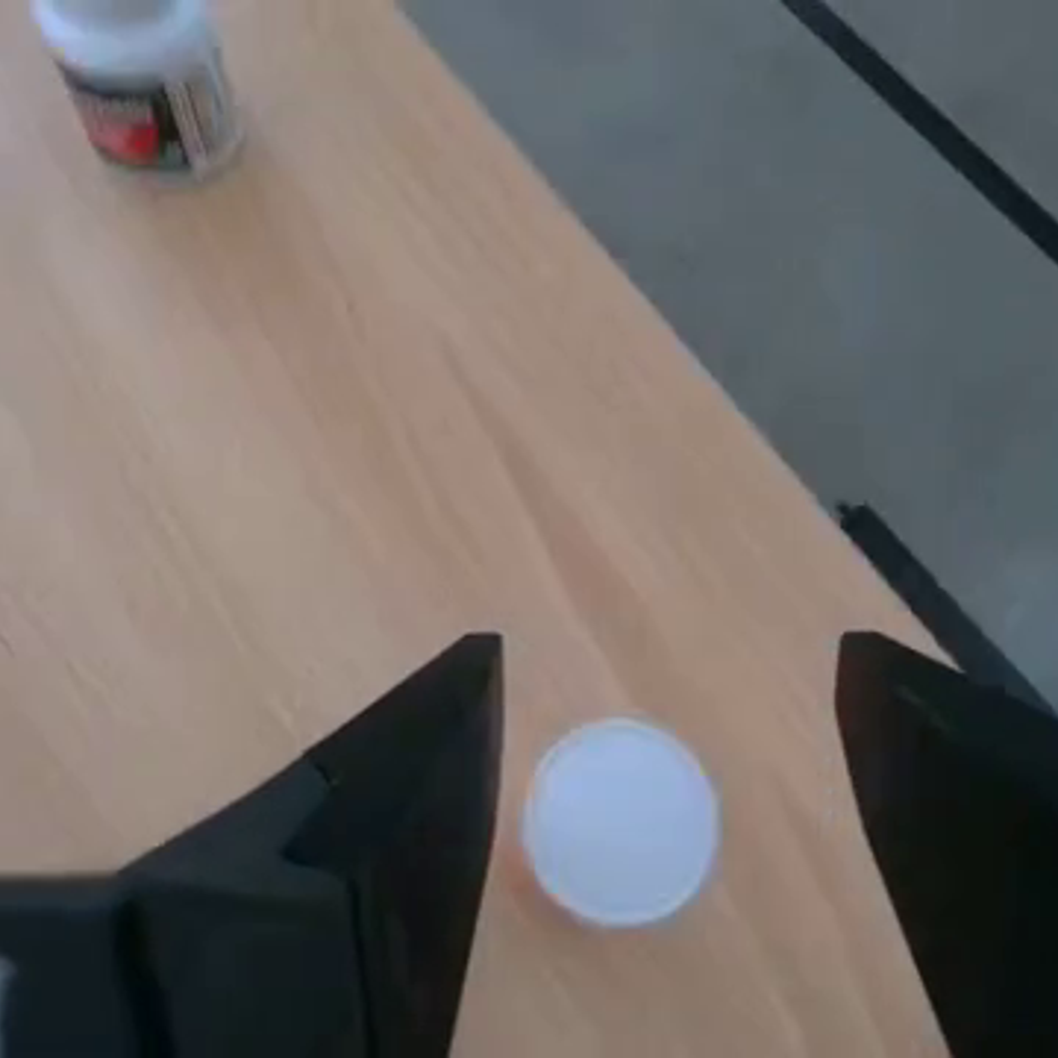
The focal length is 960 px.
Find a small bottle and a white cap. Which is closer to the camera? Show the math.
Small bottle: pixel (133, 45), depth ≈ 19.3 cm
White cap: pixel (624, 803), depth ≈ 12.7 cm
Depths: 12.7 < 19.3
Answer: white cap
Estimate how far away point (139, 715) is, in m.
0.178
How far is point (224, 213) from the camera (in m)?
0.225
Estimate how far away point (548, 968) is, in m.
0.170
